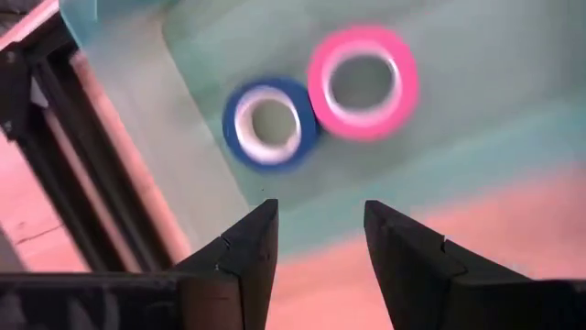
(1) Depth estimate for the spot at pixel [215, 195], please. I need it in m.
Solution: roughly 0.240 meters
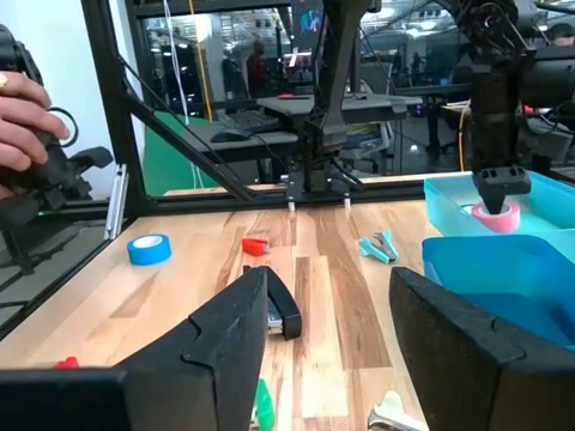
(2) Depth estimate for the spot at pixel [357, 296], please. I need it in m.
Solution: roughly 0.449 meters
